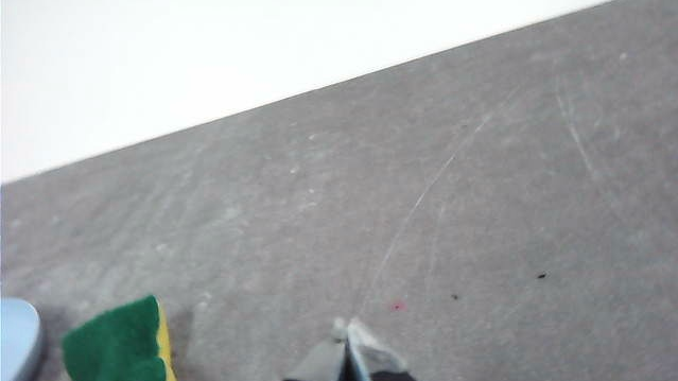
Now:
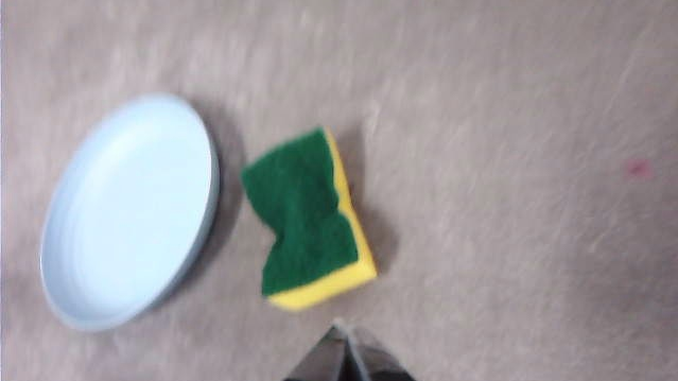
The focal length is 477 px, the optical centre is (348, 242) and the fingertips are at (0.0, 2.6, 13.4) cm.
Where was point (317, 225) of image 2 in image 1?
[131, 363]
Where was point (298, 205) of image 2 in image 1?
[115, 350]
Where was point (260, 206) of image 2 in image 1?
[74, 362]
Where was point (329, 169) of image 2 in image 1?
[154, 324]
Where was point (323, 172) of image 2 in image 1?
[147, 326]
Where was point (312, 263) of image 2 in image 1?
out of view
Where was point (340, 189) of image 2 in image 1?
[162, 343]
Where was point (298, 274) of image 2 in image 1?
out of view
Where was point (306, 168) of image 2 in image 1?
[131, 324]
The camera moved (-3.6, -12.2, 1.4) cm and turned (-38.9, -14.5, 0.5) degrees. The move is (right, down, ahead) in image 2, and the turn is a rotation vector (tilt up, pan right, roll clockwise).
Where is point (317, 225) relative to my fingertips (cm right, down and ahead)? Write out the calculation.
Same point in image 1: (131, 363)
Lens distortion: small
With the camera's turn undone = (131, 363) rotated by (38.9, 14.5, -0.5) degrees = (259, 26)
Shift in y = 26 - 225 = -199 px
Pixels from centre = 26 - 242 = -216 px
Depth = (focal length * move down - pixels from centre * move ahead) / shift = (477 * (-12.2) - (-216) * 1.4) / (-199) = (-5819.4 - (-302.4)) / (-199) = -5517 / (-199) = 27.7 cm
Right of the camera = (x - centre x) * depth / focal length = (317 - 348) * 27.7 / 477 = -1.8 cm
Down from the camera = (y - centre y) * depth / focal length = (225 - 242) * 27.7 / 477 = -1.0 cm
Offset = (right, down, depth) - fingertips = (-1.8, -1.0, 27.7) - (0.0, 2.6, 13.4) = (-1.8, -3.6, 14.3) cm
Would the fingertips close on that exact spot? no
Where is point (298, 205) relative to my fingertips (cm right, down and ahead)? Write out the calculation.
Same point in image 1: (115, 350)
Lens distortion: small
With the camera's turn undone = (115, 350) rotated by (38.9, 14.5, -0.5) degrees = (241, 13)
Shift in y = 13 - 205 = -192 px
Pixels from centre = 13 - 242 = -229 px
Depth = (focal length * move down - pixels from centre * move ahead) / shift = (477 * (-12.2) - (-229) * 1.4) / (-192) = (-5819.4 - (-320.6)) / (-192) = -5498.8 / (-192) = 28.6 cm
Right of the camera = (x - centre x) * depth / focal length = (298 - 348) * 28.6 / 477 = -3.0 cm
Down from the camera = (y - centre y) * depth / focal length = (205 - 242) * 28.6 / 477 = -2.2 cm
Offset = (right, down, depth) - fingertips = (-3.0, -2.2, 28.6) - (0.0, 2.6, 13.4) = (-3.0, -4.8, 15.2) cm
Would the fingertips close on that exact spot? no
